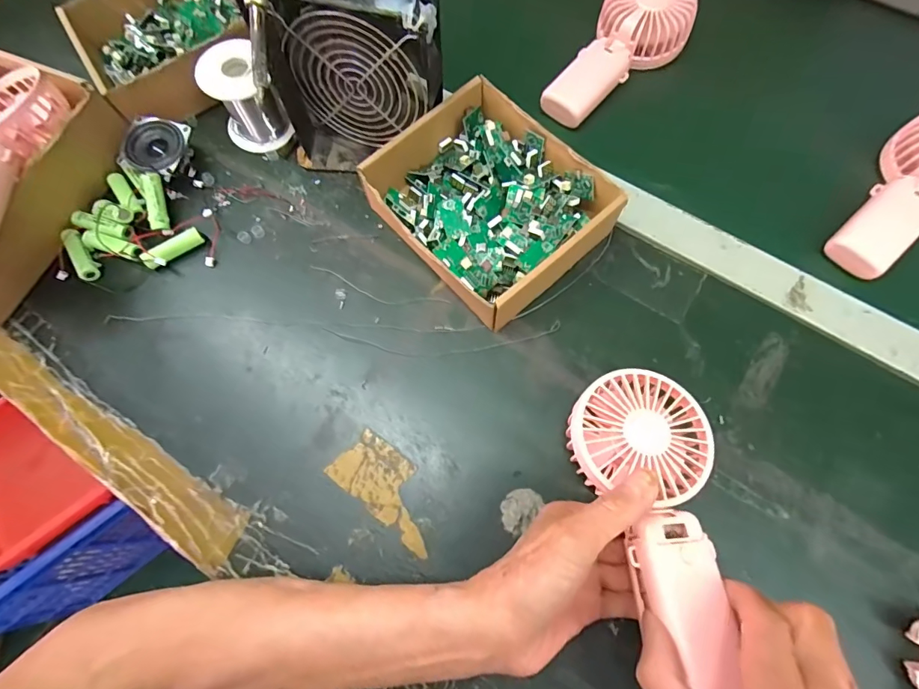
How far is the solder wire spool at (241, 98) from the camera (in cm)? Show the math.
Opposite edges: (214, 44), (272, 153)
Actual size ≈ 11.2 cm
Size in the image = √((272 − 214)² + (153 − 44)²) = 123 px
Focal length ≈ 450 px
Distance from the camera = focal length × actual size ÷ size in the image = 450 × 11.2 ÷ 123 = 41.0 cm
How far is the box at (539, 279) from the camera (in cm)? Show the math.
Opposite edges: (419, 119), (567, 271)
Actual size ≈ 17.3 cm
Size in the image = √((567 − 419)² + (271 − 119)²) = 212 px
Distance from the camera = focal length × actual size ÷ size in the image = 450 × 17.3 ÷ 212 = 36.7 cm
